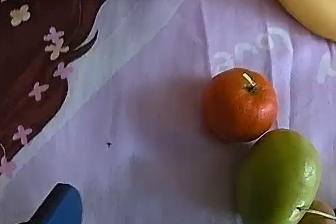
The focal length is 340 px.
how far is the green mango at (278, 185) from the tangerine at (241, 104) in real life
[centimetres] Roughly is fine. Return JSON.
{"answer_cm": 4}
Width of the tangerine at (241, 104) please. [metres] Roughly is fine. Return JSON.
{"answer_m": 0.04}
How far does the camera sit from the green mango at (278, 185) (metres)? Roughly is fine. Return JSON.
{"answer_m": 0.14}
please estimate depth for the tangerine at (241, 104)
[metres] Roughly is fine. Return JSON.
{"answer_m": 0.16}
